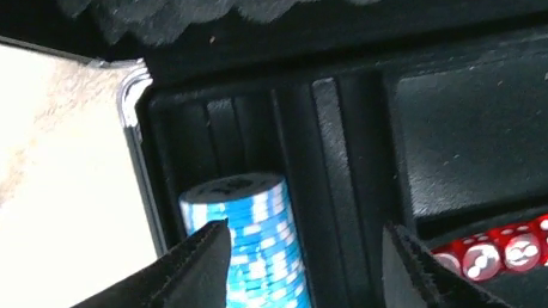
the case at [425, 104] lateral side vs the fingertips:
right
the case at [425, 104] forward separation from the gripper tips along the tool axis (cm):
8.3
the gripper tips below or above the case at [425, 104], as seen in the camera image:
below
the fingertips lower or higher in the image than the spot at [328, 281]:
higher
